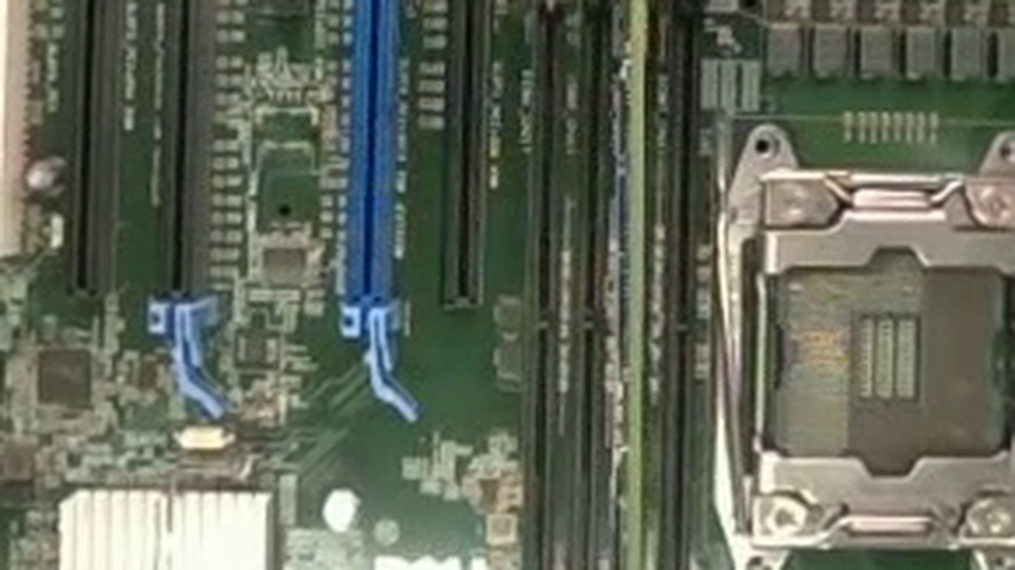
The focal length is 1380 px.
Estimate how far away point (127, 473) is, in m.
0.305
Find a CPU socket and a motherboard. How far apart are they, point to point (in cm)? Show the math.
CPU socket: pixel (890, 410), depth ≈ 31.0 cm
Motherboard: pixel (484, 173), depth ≈ 30.9 cm
Difference in the image plane ≈ 10.6 cm
Depth difference = 31.0 − 30.9 = 0.1 cm
Straight-line distance = √(difference in the image plane² + depth difference²) = √(10.6² + 0.1²) = 10.6 cm
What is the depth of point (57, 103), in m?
0.306
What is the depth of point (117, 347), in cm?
30.6
